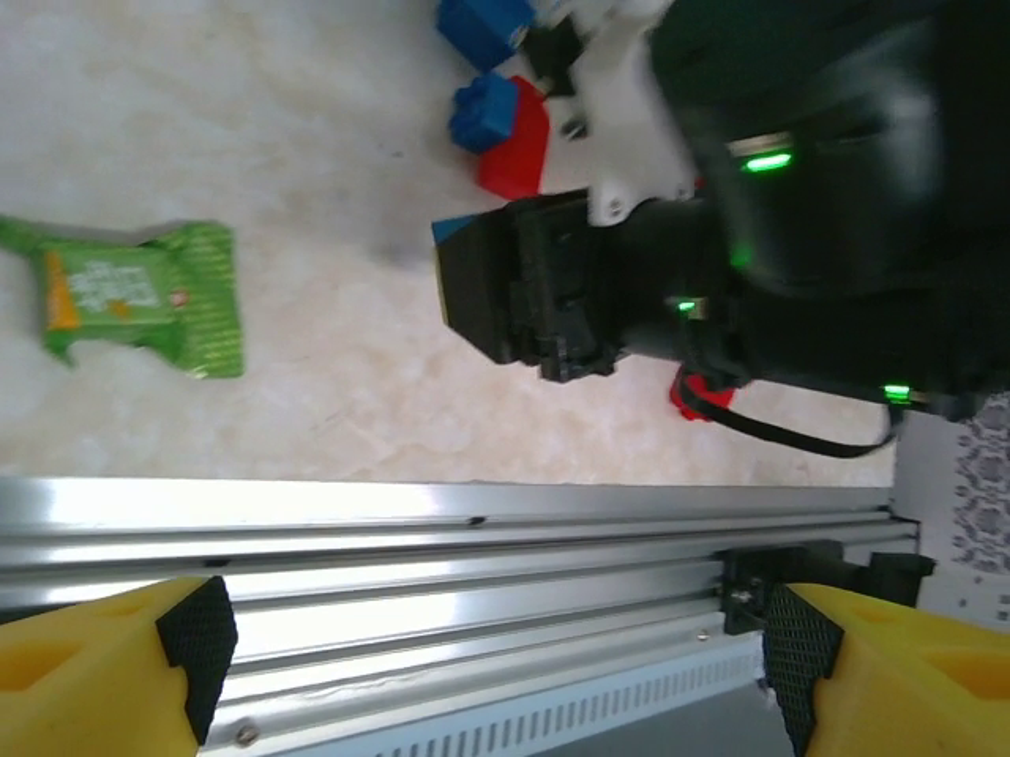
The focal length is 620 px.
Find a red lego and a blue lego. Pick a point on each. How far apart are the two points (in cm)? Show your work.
Red lego: pixel (510, 172), depth ~ 34.8 cm
Blue lego: pixel (482, 122), depth ~ 32.7 cm
Offset in the image plane ~ 2.5 cm
Depth offset = 34.8 - 32.7 = 2.1 cm
Distance = sqrt(offset in the image plane**2 + depth offset**2) = sqrt(2.5**2 + 2.1**2) = 3.3 cm
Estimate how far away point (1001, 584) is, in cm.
41.7
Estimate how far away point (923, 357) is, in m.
0.15
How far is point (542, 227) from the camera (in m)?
0.20
